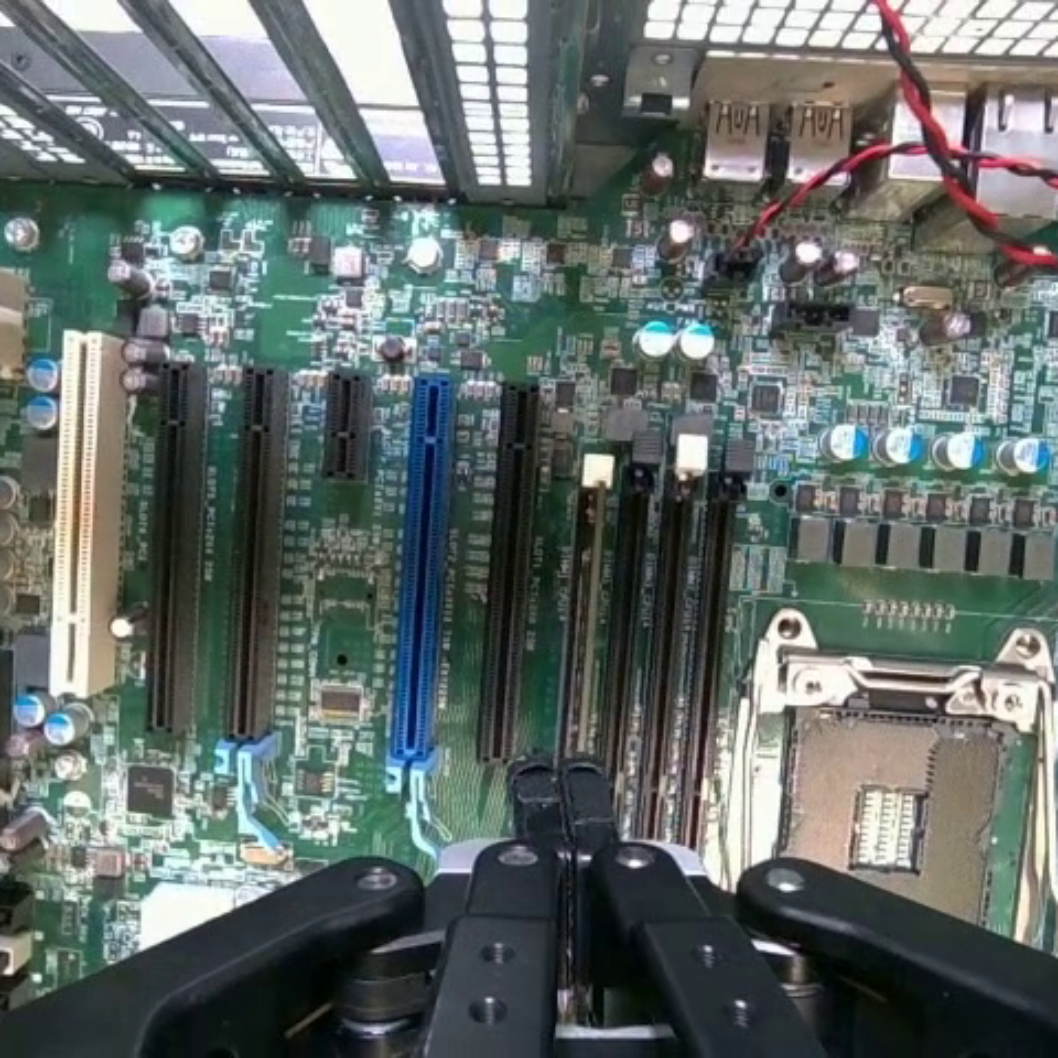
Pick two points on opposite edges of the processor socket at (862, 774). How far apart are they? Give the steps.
Physical size ~ 7.5 cm
Edges: (733, 763), (1056, 791)
Apparent size = sqrt((1056 - 733)**2 + (791 - 763)**2) = 324 px
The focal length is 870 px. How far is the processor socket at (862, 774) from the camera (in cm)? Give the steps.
Depth = focal length * physical size / apparent size = 870 * 7.5 / 324 = 20.1 cm
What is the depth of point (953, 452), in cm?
19.4
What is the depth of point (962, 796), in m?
0.205
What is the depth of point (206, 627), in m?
0.214
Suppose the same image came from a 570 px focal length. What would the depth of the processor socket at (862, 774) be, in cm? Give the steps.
Depth = focal length * physical size / apparent size = 570 * 7.5 / 324 = 13.2 cm
